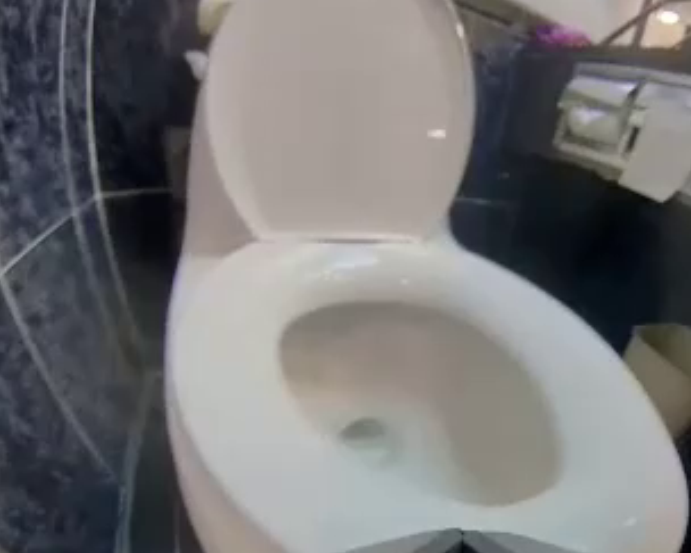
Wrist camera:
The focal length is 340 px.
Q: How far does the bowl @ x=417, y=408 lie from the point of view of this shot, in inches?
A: Its depth is about 17.9 inches.
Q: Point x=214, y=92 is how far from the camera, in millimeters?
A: I'd say 420 millimeters.
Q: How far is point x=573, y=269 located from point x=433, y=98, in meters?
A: Close to 0.671 meters.
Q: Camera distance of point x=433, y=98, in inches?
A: I'd say 19.1 inches.
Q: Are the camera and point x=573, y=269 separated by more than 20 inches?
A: yes
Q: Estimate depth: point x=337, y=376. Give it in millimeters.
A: 473 millimeters.
